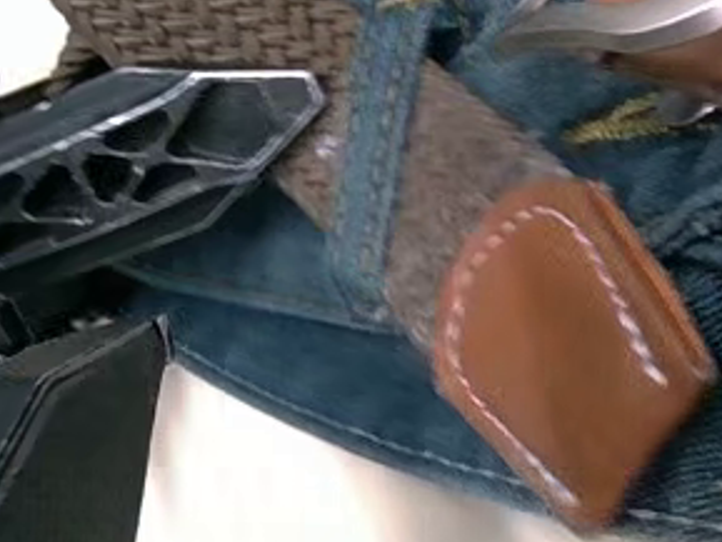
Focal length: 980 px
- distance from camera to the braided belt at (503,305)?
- about 10.5 centimetres
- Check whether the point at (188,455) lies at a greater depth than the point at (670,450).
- yes
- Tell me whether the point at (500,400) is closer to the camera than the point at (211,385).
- yes
